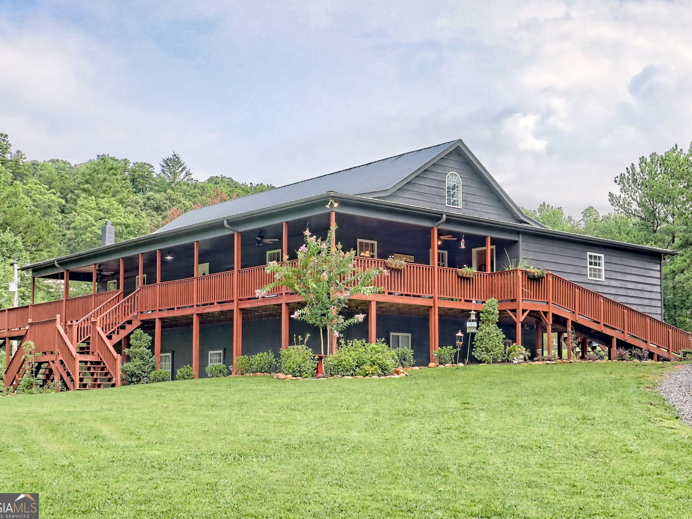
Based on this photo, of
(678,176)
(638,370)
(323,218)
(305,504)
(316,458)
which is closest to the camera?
(305,504)

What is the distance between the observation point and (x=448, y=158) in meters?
26.3

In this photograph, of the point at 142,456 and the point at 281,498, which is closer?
the point at 281,498

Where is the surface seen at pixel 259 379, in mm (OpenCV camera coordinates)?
(-2124, 2951, 19153)

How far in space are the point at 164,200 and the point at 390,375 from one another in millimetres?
58731

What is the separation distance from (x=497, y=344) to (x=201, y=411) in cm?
1016

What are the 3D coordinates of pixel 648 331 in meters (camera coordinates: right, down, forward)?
(9.42, 2.24, 24.20)

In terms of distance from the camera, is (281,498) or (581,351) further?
(581,351)

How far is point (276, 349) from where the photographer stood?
24560 millimetres

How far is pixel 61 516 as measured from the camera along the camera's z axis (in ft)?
25.7

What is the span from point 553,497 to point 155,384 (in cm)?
1373

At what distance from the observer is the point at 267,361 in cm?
2076

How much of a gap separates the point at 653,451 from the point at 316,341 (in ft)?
46.1

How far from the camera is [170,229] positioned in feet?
86.1

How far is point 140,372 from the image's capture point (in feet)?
78.7

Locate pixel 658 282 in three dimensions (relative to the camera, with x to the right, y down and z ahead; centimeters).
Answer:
(1211, 90, 3010)

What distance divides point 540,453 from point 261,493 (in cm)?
380

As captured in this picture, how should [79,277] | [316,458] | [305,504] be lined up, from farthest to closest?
[79,277] → [316,458] → [305,504]

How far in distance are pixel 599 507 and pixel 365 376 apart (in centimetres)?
1079

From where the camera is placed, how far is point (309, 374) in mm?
18974

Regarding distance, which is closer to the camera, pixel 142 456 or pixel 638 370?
pixel 142 456

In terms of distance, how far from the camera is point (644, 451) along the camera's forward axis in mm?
10110

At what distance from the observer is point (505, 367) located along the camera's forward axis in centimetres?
1962
